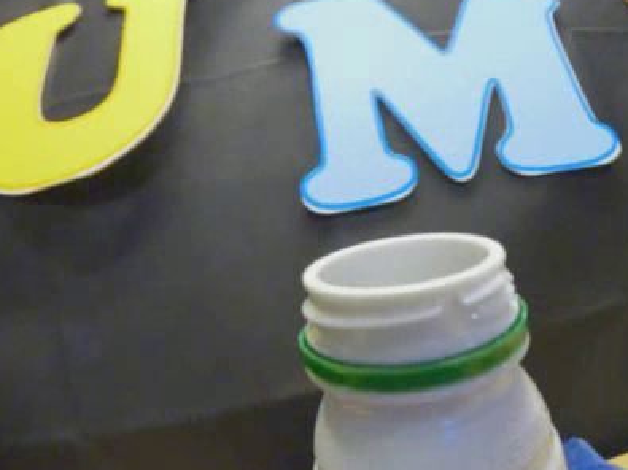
1. Which is at a greater distance from the camera, the point at (81, 29) or the point at (520, 273)?
the point at (81, 29)
2. How far does the camera sit from the point at (507, 221)?
about 52.6 cm
3. Estimate the true distance between the point at (304, 100) and the point at (562, 62).
about 33.3 cm
4. Can you tell how far the point at (304, 100) is from the camera?
about 56.5 cm
